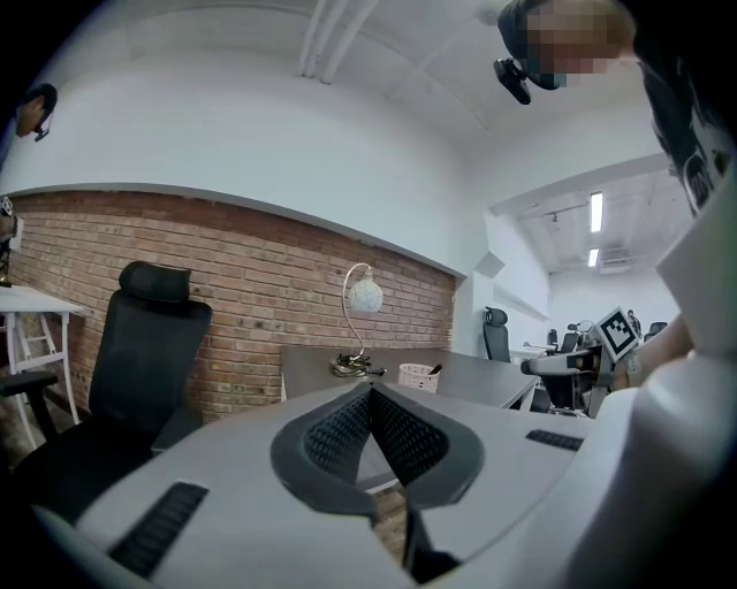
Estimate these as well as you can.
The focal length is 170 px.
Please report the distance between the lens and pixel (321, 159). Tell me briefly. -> Maybe 867 mm.
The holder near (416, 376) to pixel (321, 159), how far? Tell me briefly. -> Best guess: 1175 mm.
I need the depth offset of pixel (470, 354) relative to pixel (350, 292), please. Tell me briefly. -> 662 mm farther.
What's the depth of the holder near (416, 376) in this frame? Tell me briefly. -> The camera is 321 mm from the holder near (416, 376).
